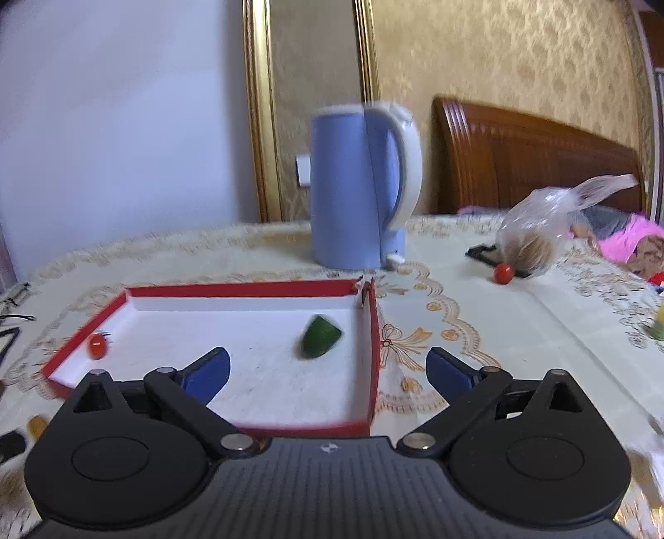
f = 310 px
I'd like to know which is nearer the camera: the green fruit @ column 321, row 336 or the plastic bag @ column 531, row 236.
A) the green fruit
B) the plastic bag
A)
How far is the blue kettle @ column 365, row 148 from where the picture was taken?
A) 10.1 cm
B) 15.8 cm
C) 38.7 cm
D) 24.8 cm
C)
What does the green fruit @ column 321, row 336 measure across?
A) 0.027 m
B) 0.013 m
A)
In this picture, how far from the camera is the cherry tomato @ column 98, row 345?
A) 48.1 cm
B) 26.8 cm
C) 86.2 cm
B)
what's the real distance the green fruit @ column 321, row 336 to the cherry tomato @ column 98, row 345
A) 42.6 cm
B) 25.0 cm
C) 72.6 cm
B)
